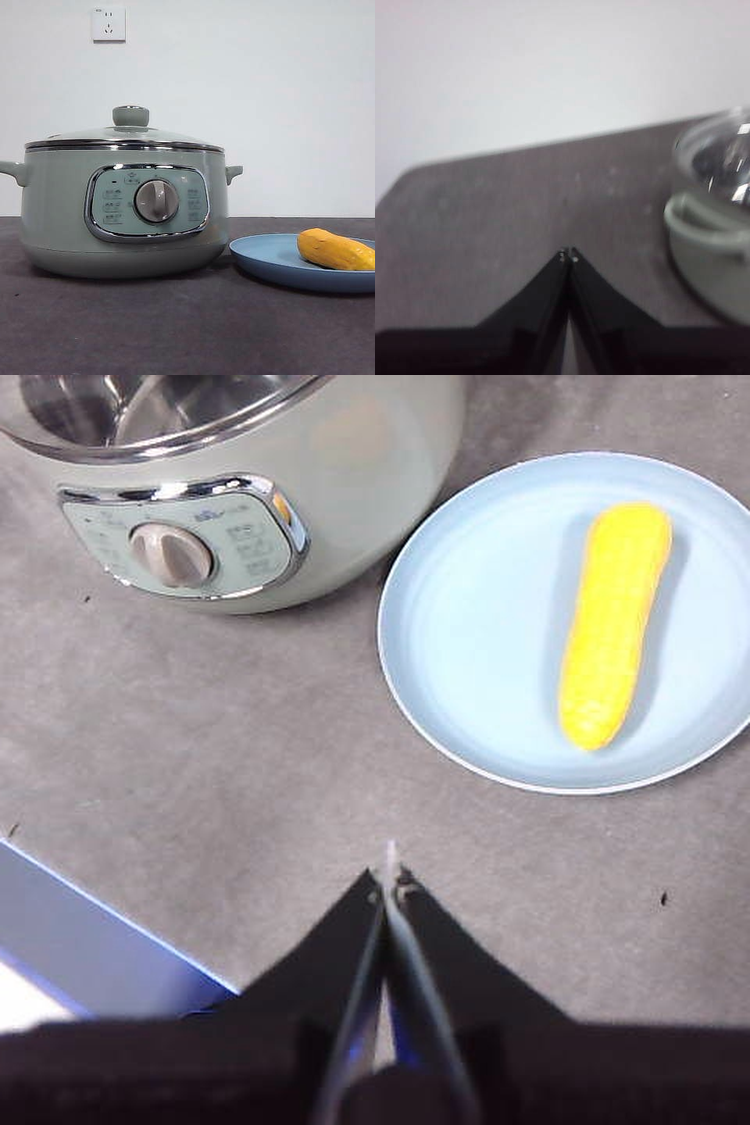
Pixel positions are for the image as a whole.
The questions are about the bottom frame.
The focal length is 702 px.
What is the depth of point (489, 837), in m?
0.341
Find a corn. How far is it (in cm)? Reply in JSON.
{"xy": [611, 624], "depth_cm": 33.4}
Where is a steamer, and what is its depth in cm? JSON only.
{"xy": [227, 485], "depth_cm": 31.8}
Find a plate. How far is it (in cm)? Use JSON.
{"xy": [467, 624], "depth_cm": 38.7}
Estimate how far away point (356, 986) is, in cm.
9.0
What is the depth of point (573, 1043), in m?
0.056
